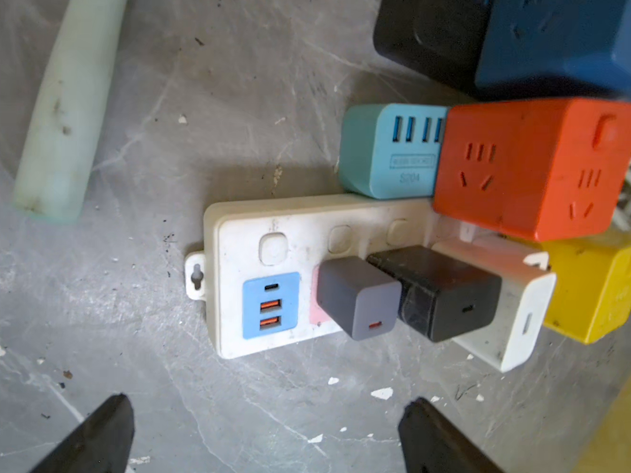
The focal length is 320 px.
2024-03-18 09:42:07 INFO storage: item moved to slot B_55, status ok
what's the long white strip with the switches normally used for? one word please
power

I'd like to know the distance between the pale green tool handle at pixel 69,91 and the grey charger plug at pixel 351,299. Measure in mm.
Around 142 mm

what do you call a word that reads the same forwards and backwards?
a palindrome

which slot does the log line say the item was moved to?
slot B_55

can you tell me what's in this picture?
a white power strip with chargers plugged in sits on a grey marbled surface, next to several colourful cube-shaped adapters and a pale green rod-like handle, with dark gripper tips at the bottom edge.

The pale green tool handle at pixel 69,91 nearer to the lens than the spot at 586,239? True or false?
True

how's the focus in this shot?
it's a bit soft, but the main objects are still easy to make out.

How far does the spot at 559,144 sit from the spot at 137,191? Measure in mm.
Around 185 mm

